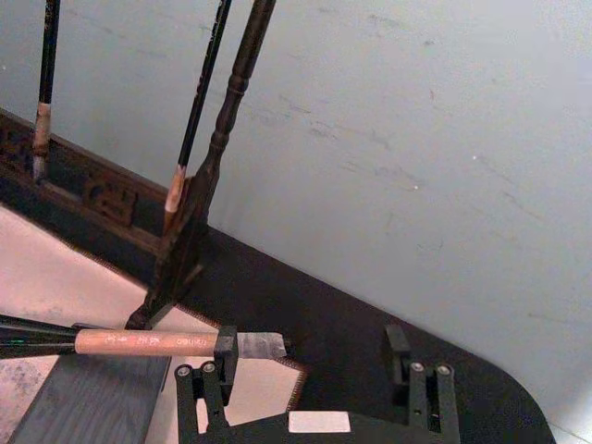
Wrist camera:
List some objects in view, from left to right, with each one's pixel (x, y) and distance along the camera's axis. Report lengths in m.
1. calligraphy brush: [19, 338], 0.202 m
2. white desk mat: [42, 278], 0.302 m
3. calligraphy brush: [43, 126], 0.277 m
4. calligraphy brush: [175, 193], 0.267 m
5. dark wooden brush stand: [179, 260], 0.291 m

